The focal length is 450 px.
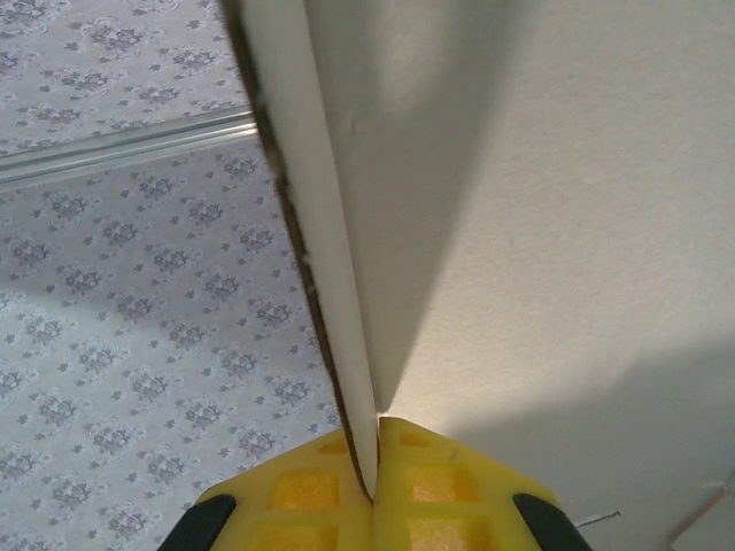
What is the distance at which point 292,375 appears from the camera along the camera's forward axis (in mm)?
654

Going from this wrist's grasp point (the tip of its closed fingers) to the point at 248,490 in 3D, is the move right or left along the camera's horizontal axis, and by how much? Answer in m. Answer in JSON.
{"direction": "left", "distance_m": 0.019}

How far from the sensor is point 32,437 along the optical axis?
0.62m

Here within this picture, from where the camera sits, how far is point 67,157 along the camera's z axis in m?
0.65

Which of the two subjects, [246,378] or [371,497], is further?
[246,378]

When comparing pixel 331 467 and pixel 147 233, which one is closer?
pixel 331 467

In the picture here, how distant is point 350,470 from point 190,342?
63.8cm

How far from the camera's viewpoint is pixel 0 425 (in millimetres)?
617

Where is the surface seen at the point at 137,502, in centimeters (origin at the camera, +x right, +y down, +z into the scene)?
(-32.1, 31.3, 61.4)

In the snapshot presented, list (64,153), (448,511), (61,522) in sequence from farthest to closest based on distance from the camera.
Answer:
(64,153) > (61,522) > (448,511)

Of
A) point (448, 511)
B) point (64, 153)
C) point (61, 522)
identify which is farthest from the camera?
point (64, 153)

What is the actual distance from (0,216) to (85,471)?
0.39m

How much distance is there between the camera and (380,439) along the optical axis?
3.23 inches

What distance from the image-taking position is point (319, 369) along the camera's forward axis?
65.8 centimetres

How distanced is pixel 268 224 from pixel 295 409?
27.8cm

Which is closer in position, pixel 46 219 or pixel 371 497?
pixel 371 497

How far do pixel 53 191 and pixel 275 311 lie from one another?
381 millimetres

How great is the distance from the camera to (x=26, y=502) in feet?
1.98

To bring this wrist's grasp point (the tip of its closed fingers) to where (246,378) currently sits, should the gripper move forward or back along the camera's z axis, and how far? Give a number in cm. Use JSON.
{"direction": "forward", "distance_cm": 55.6}

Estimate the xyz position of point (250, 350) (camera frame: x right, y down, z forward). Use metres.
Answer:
(-0.173, 0.109, 0.655)

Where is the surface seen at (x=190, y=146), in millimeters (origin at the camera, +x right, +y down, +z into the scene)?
(-275, -199, 685)

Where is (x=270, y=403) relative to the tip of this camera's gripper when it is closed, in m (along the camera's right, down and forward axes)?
(-0.143, 0.149, 0.553)

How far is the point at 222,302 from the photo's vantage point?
66.3cm

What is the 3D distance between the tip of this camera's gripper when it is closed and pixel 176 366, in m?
0.63

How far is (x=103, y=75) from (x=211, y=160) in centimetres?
18.6

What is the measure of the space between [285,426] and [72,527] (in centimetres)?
31.1

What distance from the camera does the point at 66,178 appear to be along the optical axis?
0.67 m
